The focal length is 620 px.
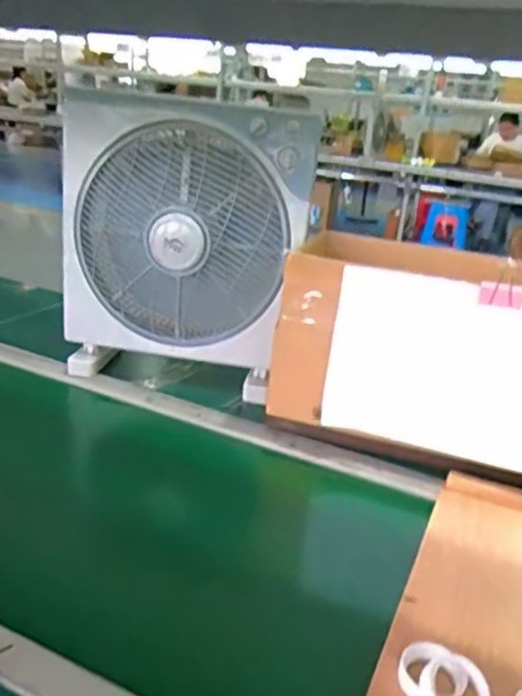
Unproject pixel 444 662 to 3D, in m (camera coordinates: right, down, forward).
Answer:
(0.149, 0.256, 0.491)

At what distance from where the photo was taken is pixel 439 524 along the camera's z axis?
28.15 inches

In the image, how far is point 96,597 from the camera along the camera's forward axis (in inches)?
44.23

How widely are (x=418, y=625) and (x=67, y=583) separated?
0.756 meters

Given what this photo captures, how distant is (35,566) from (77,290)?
0.499 metres

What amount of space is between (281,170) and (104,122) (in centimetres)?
28.1

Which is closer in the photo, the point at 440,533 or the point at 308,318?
the point at 440,533

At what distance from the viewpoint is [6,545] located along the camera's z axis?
1105mm

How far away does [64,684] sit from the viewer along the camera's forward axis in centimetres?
48.5

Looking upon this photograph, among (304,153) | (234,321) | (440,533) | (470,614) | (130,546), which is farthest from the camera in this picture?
(130,546)

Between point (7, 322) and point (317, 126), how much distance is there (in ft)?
2.332

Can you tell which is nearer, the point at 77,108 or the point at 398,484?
the point at 398,484

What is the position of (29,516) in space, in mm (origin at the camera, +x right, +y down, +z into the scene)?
(-410, 298, 1092)

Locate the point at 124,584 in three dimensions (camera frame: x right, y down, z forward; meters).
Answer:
(-0.249, 0.433, 1.121)

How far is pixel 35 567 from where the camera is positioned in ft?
3.617

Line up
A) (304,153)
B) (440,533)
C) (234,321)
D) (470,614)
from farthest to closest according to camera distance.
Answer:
(234,321), (304,153), (440,533), (470,614)

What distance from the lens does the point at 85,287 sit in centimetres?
106.1

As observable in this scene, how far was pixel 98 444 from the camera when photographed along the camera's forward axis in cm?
106.0

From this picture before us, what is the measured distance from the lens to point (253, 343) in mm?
1009

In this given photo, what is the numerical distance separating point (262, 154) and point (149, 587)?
2.554 feet

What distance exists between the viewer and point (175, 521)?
3.580 ft

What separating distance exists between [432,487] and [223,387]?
0.372 m

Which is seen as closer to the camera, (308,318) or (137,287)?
(308,318)
